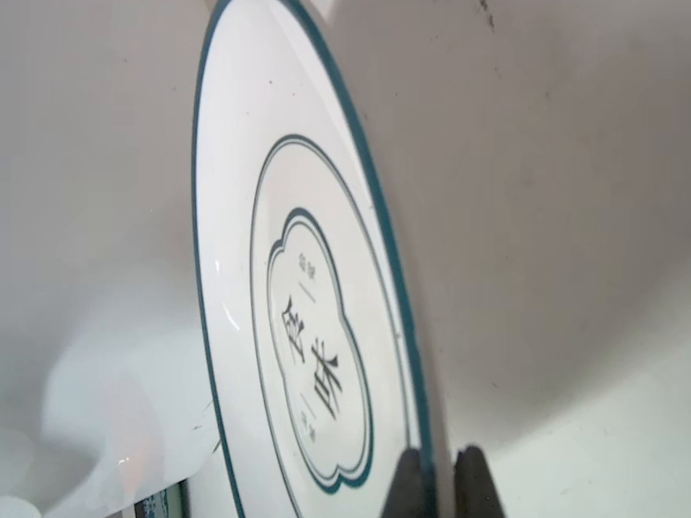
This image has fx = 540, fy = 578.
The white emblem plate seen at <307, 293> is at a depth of 167 millimeters.
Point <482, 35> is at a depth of 167 millimeters.
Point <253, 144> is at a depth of 179 millimeters.
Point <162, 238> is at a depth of 254 millimeters.
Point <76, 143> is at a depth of 251 millimeters.
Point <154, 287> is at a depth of 249 millimeters.
